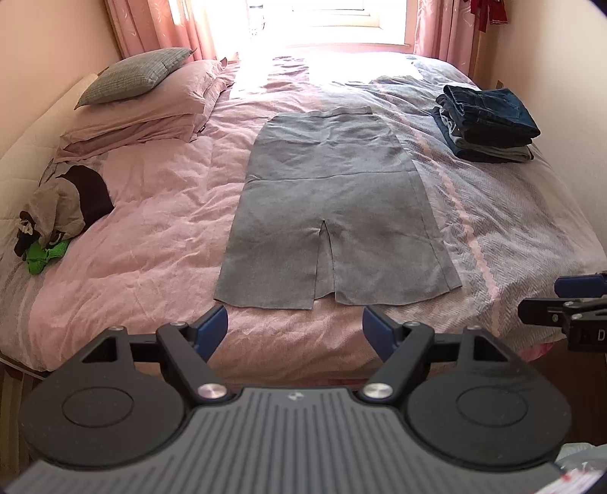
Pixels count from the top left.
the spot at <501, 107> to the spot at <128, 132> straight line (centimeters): 129
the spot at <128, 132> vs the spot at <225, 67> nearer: spot at <128, 132>
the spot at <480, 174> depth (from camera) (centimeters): 65
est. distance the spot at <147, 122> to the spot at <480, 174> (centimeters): 111
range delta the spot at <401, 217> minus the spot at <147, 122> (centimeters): -28
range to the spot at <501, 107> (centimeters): 64
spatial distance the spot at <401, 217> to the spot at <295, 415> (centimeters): 58
